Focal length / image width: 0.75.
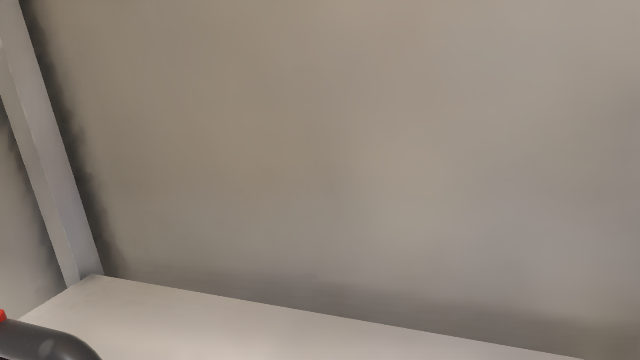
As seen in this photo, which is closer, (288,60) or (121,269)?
(288,60)

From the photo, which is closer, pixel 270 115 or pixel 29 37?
pixel 270 115

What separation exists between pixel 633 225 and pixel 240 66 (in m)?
0.410

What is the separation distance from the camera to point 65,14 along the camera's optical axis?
24.62 inches

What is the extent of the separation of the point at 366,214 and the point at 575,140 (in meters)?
0.216

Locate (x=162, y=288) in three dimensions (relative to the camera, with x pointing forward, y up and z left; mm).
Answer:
(656, -146, 213)

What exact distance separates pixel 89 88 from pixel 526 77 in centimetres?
54.3

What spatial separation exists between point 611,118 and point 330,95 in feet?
0.827

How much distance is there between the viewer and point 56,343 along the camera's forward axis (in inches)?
11.94

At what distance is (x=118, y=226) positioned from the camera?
28.75 inches

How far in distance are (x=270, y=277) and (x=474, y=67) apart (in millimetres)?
361

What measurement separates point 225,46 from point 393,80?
0.195 meters

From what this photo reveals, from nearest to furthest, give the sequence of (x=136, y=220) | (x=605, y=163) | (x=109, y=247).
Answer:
(x=605, y=163)
(x=136, y=220)
(x=109, y=247)

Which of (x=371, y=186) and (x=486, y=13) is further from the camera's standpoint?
(x=371, y=186)

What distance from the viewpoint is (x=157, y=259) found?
717mm

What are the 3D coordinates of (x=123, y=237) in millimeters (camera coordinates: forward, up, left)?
(734, -87, 297)

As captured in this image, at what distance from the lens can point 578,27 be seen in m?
0.384

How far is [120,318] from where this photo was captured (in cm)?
59.9

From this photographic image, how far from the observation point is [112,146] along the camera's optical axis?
67.4 centimetres

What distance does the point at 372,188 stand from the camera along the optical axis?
516 mm

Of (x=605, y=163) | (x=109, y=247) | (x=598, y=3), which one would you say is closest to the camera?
(x=598, y=3)

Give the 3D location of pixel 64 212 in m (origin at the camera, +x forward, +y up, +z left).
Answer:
(0.687, -0.046, 0.361)

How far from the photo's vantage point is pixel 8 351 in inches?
12.50
